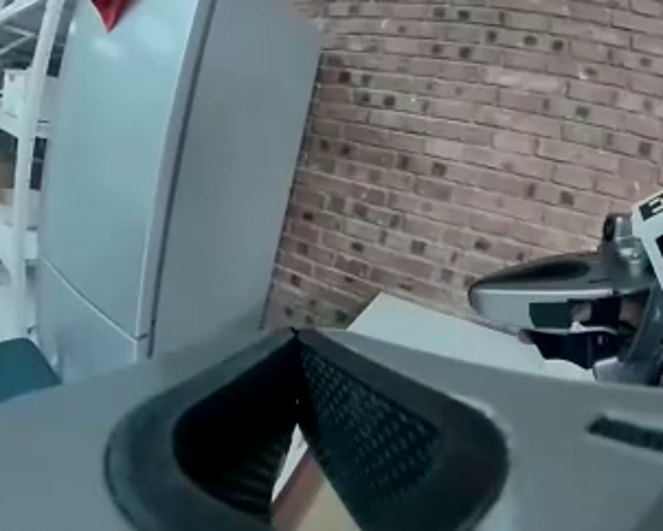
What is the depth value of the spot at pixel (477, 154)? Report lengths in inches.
33.5 inches
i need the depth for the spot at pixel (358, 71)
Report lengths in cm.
90.2 centimeters
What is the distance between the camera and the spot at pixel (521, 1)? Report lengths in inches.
27.1 inches
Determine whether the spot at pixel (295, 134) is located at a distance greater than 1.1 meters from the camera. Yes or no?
No
